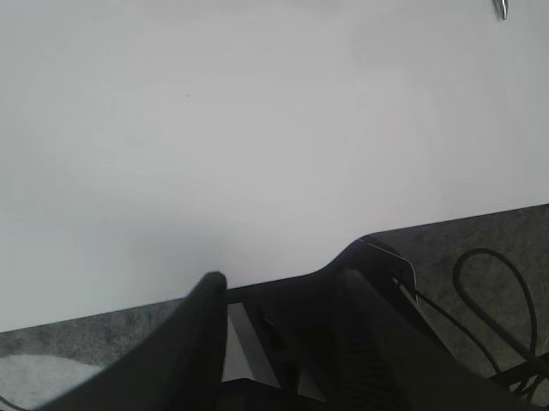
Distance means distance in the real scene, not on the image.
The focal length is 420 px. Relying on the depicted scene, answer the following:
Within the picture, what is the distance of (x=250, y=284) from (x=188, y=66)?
0.183 m

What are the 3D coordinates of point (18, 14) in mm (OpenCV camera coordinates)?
(-185, -127, 306)

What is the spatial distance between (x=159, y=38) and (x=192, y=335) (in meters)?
0.296

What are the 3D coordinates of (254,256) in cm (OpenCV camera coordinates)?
(-1.7, 5.3, 34.5)

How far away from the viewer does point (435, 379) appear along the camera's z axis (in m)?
0.069

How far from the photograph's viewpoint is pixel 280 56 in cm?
35.4

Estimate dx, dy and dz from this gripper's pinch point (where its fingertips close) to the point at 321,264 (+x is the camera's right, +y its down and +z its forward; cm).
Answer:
(3.7, 3.0, 24.0)

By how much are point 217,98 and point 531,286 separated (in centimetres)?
170.4

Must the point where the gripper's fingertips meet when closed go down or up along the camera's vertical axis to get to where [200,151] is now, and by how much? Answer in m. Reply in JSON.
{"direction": "up", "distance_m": 0.064}

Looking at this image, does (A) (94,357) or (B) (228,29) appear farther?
(A) (94,357)

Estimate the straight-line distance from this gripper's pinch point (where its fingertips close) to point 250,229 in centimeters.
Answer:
22.6

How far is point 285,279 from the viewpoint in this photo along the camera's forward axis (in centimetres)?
36.1

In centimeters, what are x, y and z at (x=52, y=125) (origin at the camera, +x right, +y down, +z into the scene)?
(-16.2, -4.8, 31.0)

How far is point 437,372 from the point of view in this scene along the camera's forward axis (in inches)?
2.80

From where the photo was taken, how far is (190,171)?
1.095 ft

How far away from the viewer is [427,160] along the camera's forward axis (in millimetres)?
386

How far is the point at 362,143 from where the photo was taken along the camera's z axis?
14.61 inches

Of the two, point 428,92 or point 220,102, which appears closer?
point 220,102

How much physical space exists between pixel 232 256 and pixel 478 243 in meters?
1.469

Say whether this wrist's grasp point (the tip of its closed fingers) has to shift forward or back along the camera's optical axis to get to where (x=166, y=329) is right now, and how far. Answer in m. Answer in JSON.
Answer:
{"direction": "back", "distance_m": 0.033}

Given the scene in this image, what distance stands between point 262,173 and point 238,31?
0.117 meters

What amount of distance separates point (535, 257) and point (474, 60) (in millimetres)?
1527

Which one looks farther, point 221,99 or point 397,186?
point 397,186

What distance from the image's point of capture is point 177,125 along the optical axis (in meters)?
0.332

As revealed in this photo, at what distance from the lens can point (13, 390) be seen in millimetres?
1158

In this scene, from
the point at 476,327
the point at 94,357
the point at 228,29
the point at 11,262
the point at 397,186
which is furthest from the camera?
the point at 476,327

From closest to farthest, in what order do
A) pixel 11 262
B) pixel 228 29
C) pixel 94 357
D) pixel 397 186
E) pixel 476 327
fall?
pixel 11 262 < pixel 228 29 < pixel 397 186 < pixel 94 357 < pixel 476 327
